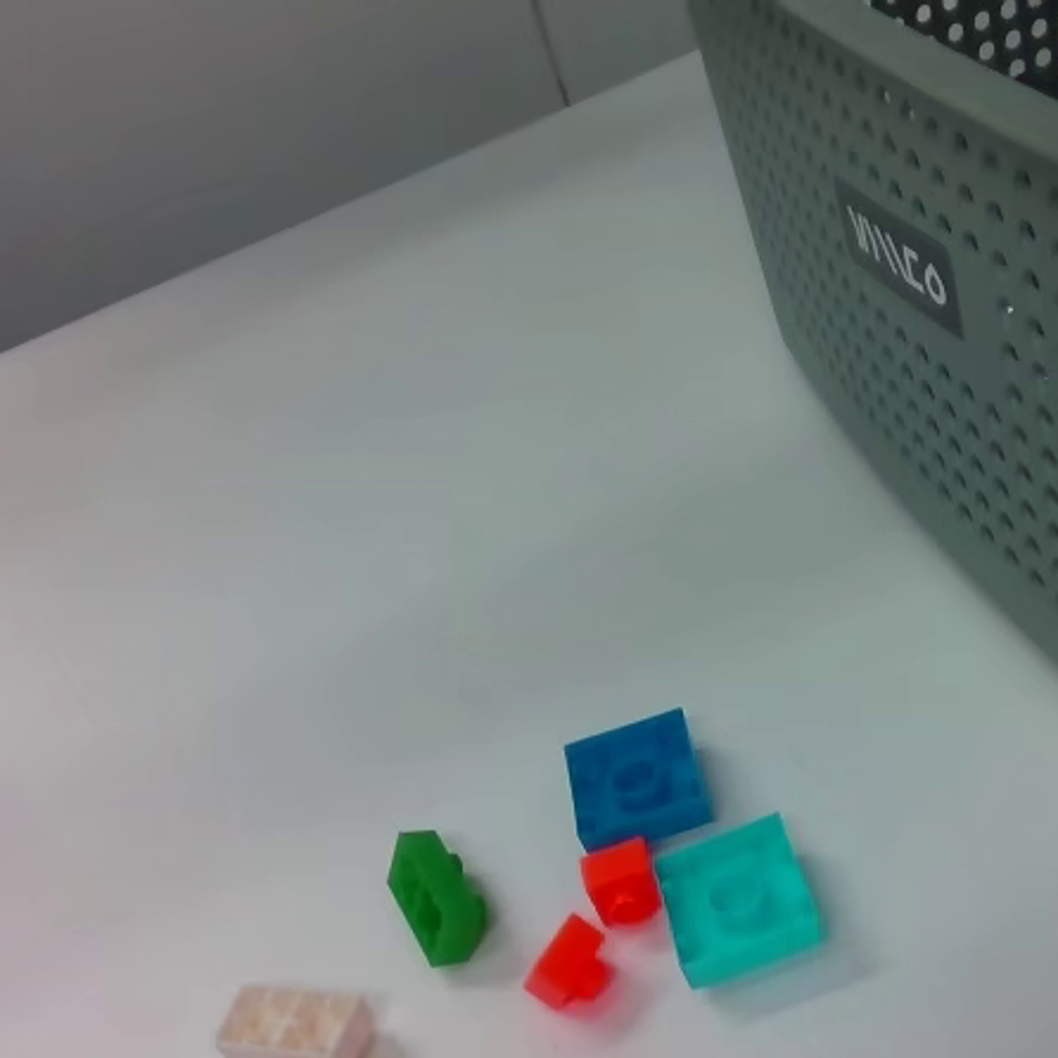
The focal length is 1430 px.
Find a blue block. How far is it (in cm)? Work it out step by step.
Pixel: (639, 784)
Endpoints: (576, 800), (697, 766)
Span in pixels = √((697 - 576)² + (800 - 766)²) = 126 px
Actual span ≈ 3.1 cm
Depth = focal length · actual span / span in pixels = 1430 · 3.1 / 126 = 35.2 cm
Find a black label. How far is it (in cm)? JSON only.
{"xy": [907, 259], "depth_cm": 31.3}
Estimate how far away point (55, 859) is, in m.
0.40
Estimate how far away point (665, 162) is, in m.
0.62
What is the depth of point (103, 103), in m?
0.72
